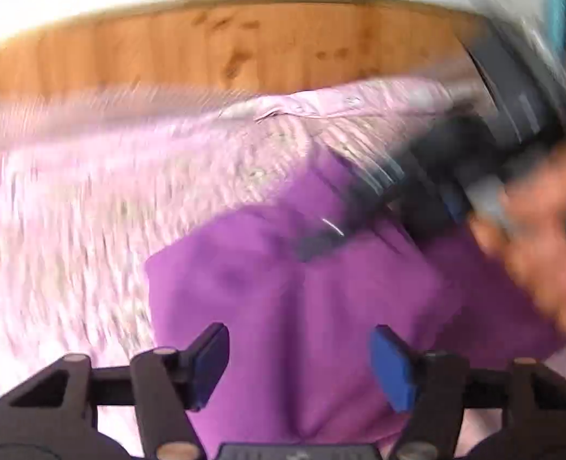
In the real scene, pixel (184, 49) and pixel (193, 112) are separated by 11 cm, point to point.
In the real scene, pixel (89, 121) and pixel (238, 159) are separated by 23 cm, point to point.
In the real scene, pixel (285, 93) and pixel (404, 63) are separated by 29 cm, point to point.
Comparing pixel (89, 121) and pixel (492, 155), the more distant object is pixel (89, 121).
